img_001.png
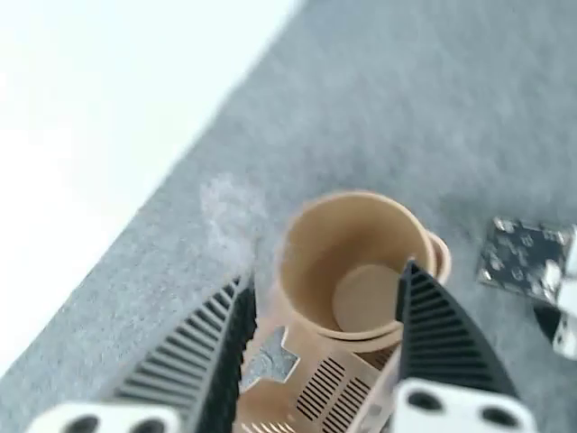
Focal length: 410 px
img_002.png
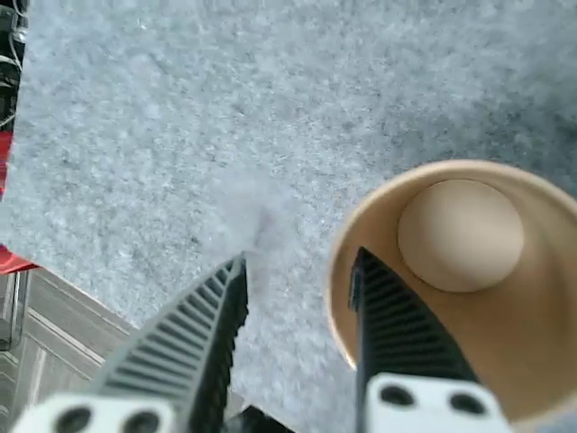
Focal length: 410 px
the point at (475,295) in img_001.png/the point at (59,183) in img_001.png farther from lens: the point at (59,183) in img_001.png
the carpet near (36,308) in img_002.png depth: 1394 mm
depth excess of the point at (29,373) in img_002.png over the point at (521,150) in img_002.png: 1274 mm
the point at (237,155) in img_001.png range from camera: 406 mm
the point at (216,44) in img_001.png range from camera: 453 mm
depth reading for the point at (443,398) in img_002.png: 73 mm
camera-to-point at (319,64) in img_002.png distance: 198 mm
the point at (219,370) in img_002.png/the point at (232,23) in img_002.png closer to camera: the point at (219,370) in img_002.png
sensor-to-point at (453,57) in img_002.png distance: 182 mm
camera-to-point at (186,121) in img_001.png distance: 430 mm
